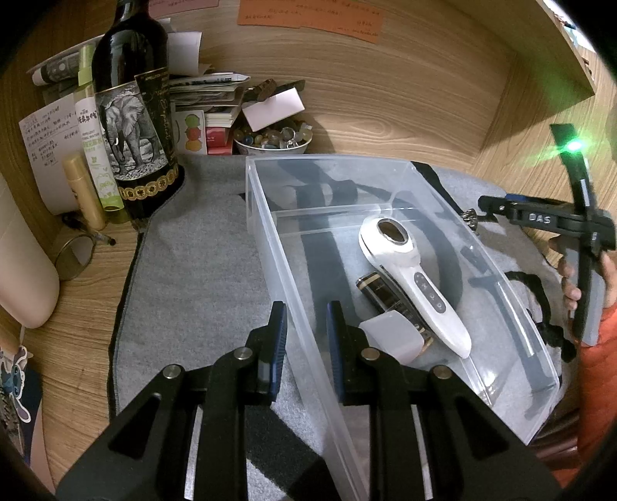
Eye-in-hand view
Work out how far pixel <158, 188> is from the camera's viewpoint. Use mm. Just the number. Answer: 183
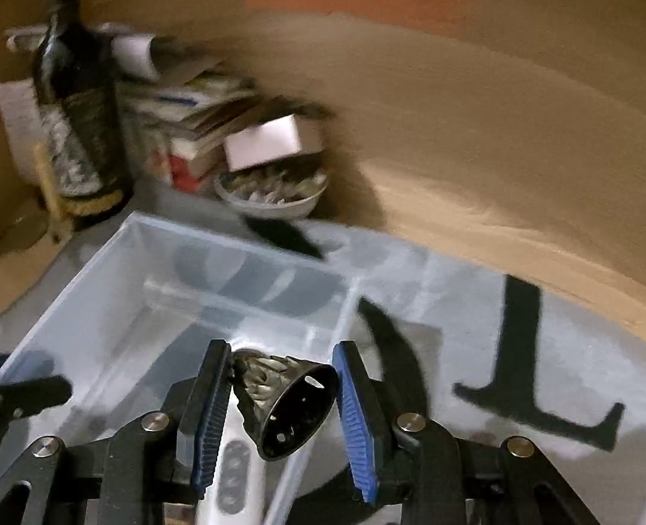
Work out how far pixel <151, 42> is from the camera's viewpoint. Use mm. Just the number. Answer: 241
